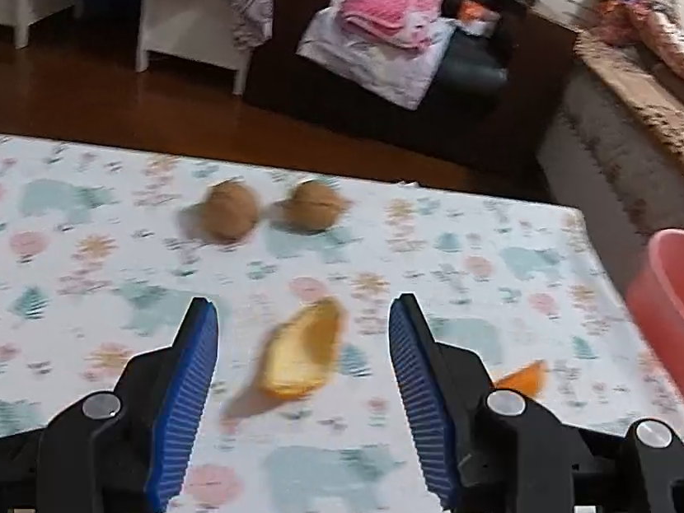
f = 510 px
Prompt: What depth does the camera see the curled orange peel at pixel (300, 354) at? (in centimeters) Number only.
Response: 25.3

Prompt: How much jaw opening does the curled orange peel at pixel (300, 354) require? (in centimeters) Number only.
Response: 3.8

